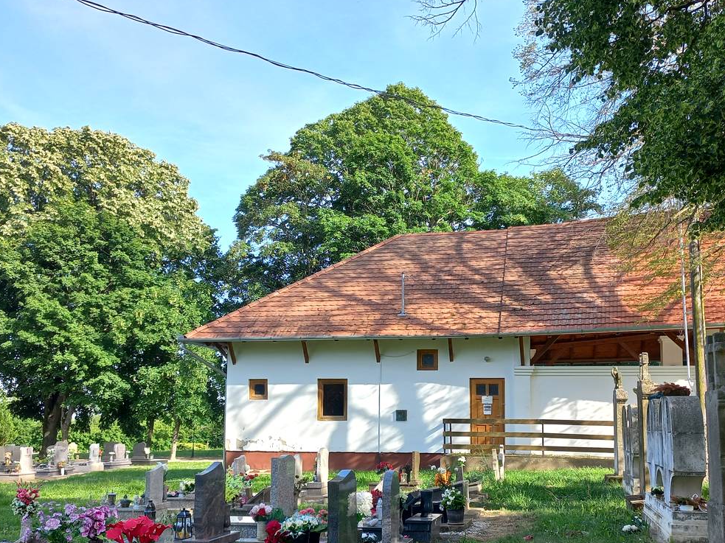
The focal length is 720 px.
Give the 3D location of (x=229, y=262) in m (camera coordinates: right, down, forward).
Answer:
(-6.12, -0.33, 33.78)

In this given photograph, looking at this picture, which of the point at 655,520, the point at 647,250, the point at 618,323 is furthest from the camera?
the point at 618,323

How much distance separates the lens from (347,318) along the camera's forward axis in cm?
2139

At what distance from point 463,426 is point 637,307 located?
5.80 metres

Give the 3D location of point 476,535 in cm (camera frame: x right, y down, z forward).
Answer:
(177, 411, 1086)

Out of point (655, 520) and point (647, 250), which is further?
point (647, 250)

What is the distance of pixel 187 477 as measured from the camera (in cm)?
2047

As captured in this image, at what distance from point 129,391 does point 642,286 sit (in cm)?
2009

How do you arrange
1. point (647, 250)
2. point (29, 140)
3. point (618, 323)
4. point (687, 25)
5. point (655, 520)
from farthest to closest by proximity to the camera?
point (29, 140), point (618, 323), point (647, 250), point (655, 520), point (687, 25)

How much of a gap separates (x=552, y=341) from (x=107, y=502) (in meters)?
12.7

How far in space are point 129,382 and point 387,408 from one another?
13.7m

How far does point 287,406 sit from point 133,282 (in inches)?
468

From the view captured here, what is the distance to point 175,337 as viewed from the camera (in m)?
29.5

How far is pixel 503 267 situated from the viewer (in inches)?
903

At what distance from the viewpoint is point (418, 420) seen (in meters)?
20.5

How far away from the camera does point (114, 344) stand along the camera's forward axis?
29054 mm

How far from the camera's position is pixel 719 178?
21.5 ft

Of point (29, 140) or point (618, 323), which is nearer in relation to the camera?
point (618, 323)

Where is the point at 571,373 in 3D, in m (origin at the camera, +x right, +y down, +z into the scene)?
(5.76, 2.84, 19.52)

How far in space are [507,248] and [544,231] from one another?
1.55 metres

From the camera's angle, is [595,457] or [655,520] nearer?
[655,520]

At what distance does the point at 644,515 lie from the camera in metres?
10.6

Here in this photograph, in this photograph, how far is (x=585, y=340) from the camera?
67.7 feet
